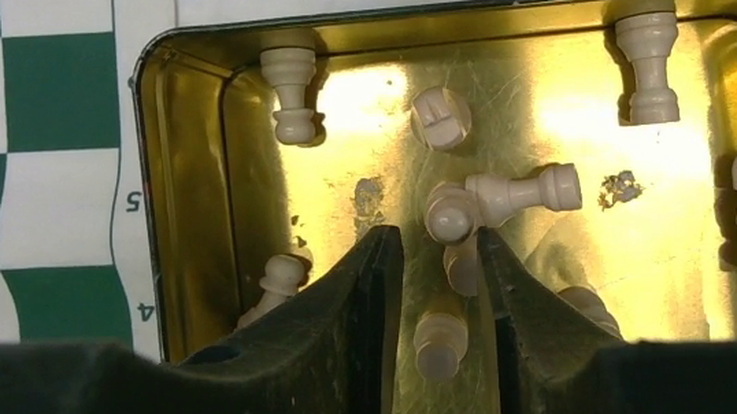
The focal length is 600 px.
* **the gold tin at (504, 3) distance from fingertips:** 5.9 cm
